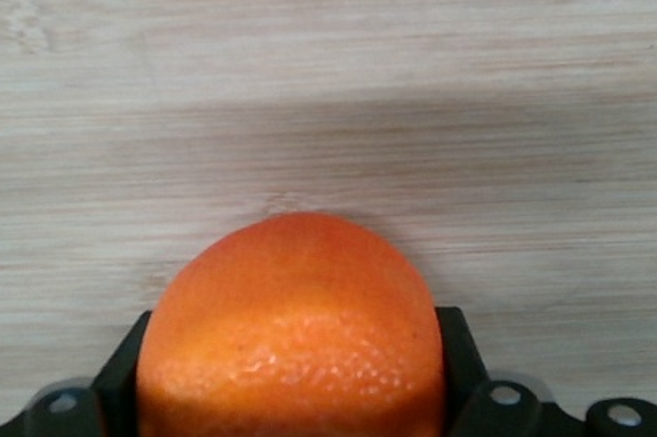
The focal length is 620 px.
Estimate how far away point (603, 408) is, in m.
0.107
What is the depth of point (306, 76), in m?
0.152
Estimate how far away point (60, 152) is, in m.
0.159
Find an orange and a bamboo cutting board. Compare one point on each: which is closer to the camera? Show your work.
Orange: at (290, 384), depth ≈ 11.1 cm
Bamboo cutting board: at (571, 85), depth ≈ 15.1 cm
Comparison: 11.1 < 15.1
Closer: orange
